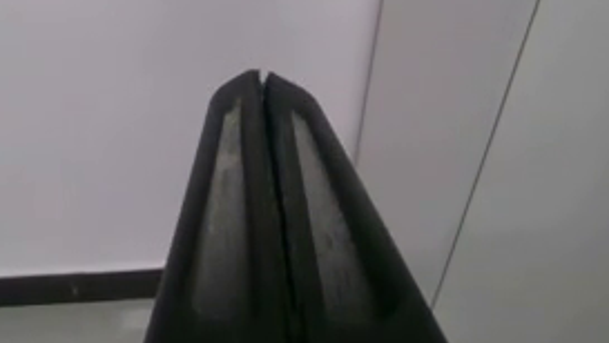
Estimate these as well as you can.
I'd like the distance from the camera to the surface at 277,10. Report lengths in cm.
About 68.2 cm.
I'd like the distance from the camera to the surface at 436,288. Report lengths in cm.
About 61.9 cm.
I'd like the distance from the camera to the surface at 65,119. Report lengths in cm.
About 72.8 cm.
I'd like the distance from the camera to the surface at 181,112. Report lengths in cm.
About 75.0 cm.
